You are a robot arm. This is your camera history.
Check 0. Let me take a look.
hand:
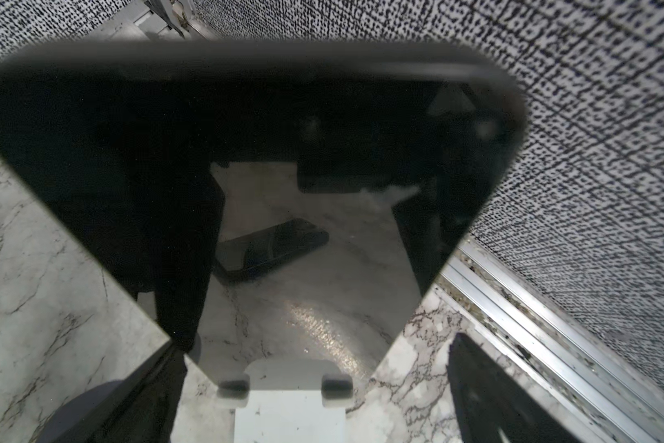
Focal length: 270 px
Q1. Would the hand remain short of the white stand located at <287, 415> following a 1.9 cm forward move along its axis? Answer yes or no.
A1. yes

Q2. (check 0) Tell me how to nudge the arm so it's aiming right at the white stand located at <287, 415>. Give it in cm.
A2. left: 1.0 cm and down: 9.5 cm

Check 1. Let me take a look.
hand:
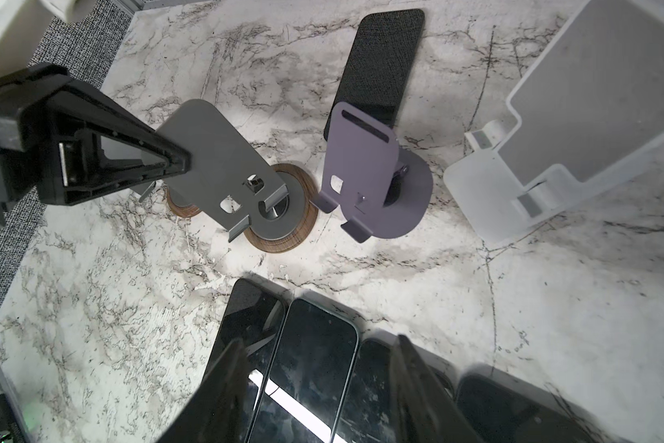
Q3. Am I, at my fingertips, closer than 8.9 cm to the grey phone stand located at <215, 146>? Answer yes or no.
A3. no

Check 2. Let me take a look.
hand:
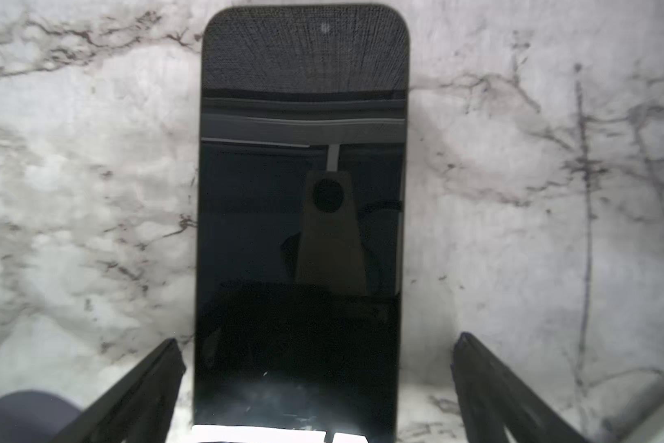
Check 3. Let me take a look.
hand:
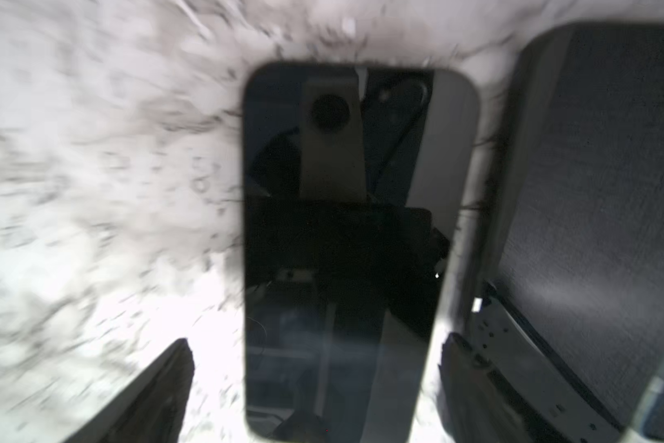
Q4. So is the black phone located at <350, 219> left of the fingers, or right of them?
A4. right

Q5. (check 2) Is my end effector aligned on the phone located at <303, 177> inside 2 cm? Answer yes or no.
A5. no

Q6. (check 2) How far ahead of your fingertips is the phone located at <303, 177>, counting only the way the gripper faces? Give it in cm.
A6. 2.7 cm

